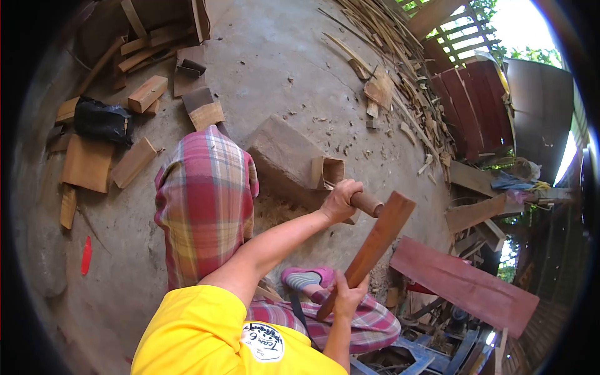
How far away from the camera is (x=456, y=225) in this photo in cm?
175.3

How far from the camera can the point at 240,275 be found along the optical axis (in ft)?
0.768

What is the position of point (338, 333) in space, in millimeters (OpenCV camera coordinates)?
(75, 311, 332)

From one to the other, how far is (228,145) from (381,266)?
3.620 ft

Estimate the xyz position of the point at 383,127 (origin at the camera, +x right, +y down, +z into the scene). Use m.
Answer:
(0.464, -0.378, 1.004)

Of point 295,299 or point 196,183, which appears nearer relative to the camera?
point 196,183

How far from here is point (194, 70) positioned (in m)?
0.483

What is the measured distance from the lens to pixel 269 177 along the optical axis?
0.636 meters

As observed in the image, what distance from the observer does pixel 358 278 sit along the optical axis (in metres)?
0.356

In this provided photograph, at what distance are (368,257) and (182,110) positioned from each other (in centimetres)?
68.7

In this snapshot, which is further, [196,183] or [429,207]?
[429,207]

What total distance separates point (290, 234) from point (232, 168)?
0.651 ft

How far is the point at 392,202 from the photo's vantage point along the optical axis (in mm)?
314

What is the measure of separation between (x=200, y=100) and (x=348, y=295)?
2.269 ft

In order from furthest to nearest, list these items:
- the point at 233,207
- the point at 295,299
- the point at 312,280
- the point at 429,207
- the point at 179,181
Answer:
1. the point at 429,207
2. the point at 312,280
3. the point at 295,299
4. the point at 233,207
5. the point at 179,181

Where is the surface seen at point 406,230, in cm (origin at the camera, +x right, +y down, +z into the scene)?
(68.7, 25.9, 114.1)

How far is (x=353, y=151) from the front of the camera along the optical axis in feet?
2.885

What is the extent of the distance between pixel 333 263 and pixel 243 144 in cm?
62.7

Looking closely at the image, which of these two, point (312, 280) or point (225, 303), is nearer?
point (225, 303)

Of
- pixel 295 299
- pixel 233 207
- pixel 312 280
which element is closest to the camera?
pixel 233 207

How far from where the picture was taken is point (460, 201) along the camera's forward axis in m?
1.948

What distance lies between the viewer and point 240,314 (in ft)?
0.581

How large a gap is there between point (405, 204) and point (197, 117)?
61.0 centimetres
